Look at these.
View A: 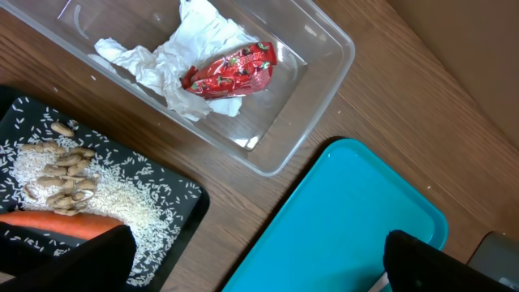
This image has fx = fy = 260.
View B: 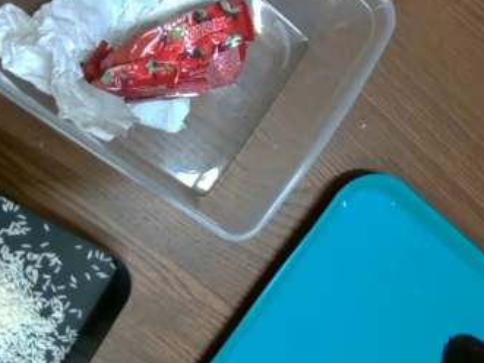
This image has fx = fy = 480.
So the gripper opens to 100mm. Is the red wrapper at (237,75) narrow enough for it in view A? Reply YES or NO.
YES
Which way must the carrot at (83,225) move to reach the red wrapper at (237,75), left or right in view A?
right
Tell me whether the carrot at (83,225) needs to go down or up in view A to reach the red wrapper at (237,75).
up
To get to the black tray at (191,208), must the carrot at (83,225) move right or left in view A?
right
